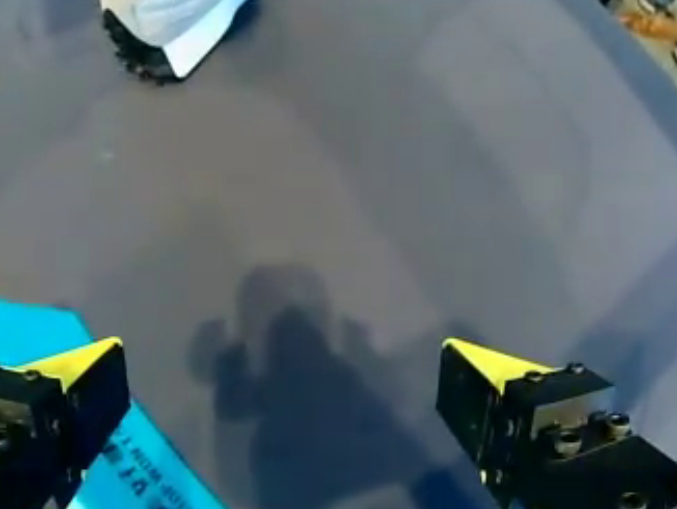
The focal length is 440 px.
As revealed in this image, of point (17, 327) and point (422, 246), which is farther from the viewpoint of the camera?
point (422, 246)

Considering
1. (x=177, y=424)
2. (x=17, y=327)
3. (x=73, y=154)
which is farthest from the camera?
(x=73, y=154)

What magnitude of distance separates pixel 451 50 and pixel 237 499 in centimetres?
42.6

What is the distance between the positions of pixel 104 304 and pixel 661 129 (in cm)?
57.8

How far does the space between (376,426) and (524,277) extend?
16.6 cm

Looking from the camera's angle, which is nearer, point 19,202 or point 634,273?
point 19,202

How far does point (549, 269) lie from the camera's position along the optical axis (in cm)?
34.6

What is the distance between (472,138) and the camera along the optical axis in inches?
14.12

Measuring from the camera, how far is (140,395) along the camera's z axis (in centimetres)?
30.2

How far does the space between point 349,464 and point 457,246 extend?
188 mm

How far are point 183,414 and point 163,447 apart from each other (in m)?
0.031

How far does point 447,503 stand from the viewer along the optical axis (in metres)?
0.308

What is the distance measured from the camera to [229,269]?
32.4cm

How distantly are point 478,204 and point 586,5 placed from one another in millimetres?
311

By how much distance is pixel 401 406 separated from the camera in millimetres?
319

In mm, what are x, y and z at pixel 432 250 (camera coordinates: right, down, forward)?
(74, -2, 340)

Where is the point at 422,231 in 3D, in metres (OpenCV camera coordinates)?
(0.066, -0.017, 0.341)

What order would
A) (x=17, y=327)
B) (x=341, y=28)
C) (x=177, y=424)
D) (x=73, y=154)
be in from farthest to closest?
(x=341, y=28) > (x=73, y=154) > (x=177, y=424) > (x=17, y=327)

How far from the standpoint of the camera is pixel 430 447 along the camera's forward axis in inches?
12.41

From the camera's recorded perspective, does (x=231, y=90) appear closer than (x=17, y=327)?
No

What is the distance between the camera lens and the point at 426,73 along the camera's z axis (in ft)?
1.199

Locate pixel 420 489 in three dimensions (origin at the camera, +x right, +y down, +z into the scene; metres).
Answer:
(0.068, 0.187, 0.309)

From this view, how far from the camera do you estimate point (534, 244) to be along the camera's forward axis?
1.142 ft
